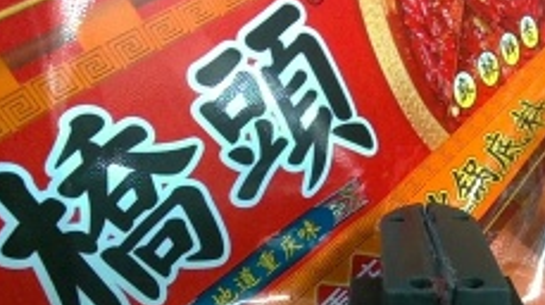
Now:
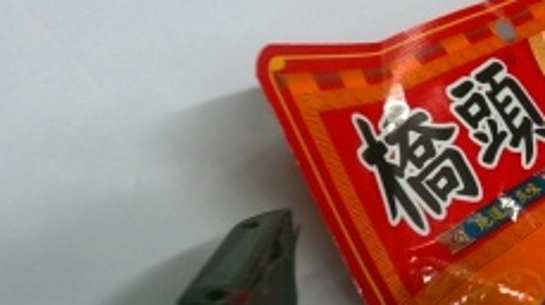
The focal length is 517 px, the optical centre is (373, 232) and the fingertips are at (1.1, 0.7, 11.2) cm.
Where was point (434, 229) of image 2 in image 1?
out of view
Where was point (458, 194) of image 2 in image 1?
[189, 260]
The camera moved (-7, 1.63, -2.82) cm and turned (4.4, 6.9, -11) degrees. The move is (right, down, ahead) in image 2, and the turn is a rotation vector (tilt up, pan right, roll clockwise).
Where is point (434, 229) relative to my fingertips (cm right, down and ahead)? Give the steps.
Same point in image 1: out of view, so can't triangulate
Depth by eye ≈ 12.1 cm
Right of the camera = (x - centre x) · depth / focal length = (434 - 373) · 12.1 / 517 = 1.4 cm
Down from the camera = (y - centre y) · depth / focal length = (229 - 232) · 12.1 / 517 = -0.1 cm
Offset = (right, down, depth) - fingertips = (1.4, -0.1, 12.1) - (1.1, 0.7, 11.2) = (0.3, -0.8, 0.9) cm
Would the fingertips close on that exact spot? maybe
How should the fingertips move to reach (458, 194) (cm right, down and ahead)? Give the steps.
Same point in image 1: (189, 260)
Lens distortion: small
Corrected for the turn = (189, 260) rotated by (-4.4, -6.9, 11) degrees = (109, 258)
Disparity in x = 109 - 458 = -349 px
Pixels from centre = 109 - 373 = -264 px
Depth = (focal length · move right - pixels from centre · move ahead) / disparity = (517 · (-7) - (-264) · (-2.82)) / (-349) = (-3619 - 744.48) / (-349) = -4363.48 / (-349) = 12.5 cm
Right of the camera = (x - centre x) · depth / focal length = (458 - 373) · 12.5 / 517 = 2.1 cm
Down from the camera = (y - centre y) · depth / focal length = (194 - 232) · 12.5 / 517 = -0.9 cm
Offset = (right, down, depth) - fingertips = (2.1, -0.9, 12.5) - (1.1, 0.7, 11.2) = (1.0, -1.6, 1.3) cm
Would the fingertips close on that exact spot? no
